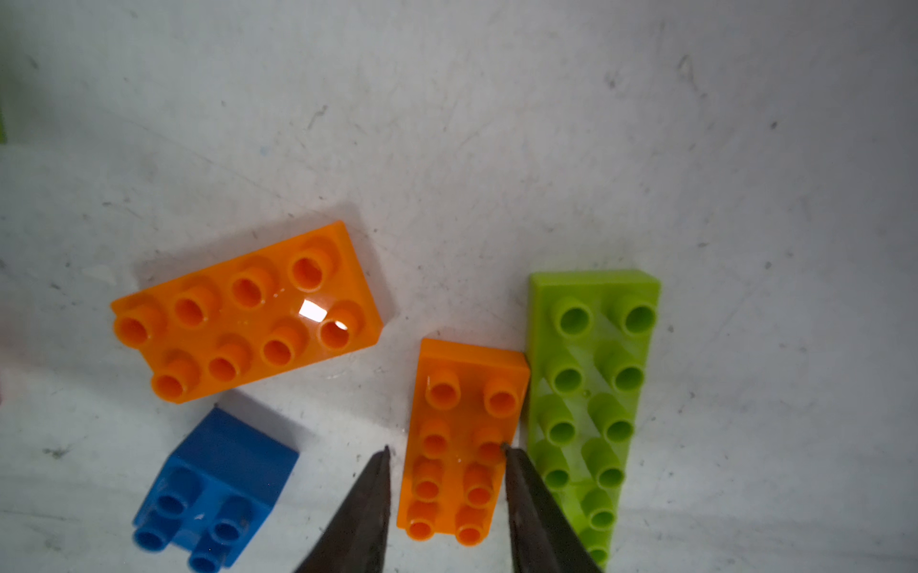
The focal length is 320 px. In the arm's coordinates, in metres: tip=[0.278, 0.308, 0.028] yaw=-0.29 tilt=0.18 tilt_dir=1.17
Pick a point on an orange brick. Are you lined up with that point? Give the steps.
Orange brick: pixel (462, 490)
Going straight down, the gripper lands at: (452, 462)
Offset right in the picture ≈ 0.003 m
Offset up in the picture ≈ -0.010 m
Picture right, in the arm's axes = (cos(yaw), sin(yaw)) = (cos(-0.29), sin(-0.29)) = (0.958, -0.286)
Picture up, in the arm's axes = (-sin(yaw), cos(yaw)) = (0.286, 0.958)
Move = offset right · picture right + offset up · picture up = 0.003 · (0.958, -0.286) + (-0.010) · (0.286, 0.958) = (0.000, -0.010) m
New position = tip + move = (0.278, 0.308) + (0.000, -0.010) = (0.278, 0.298) m
Length of the move = √(0.000² + (-0.010)²) = 0.010 m
Lined up (within 0.02 m)? 0.010 < 0.02, so yes
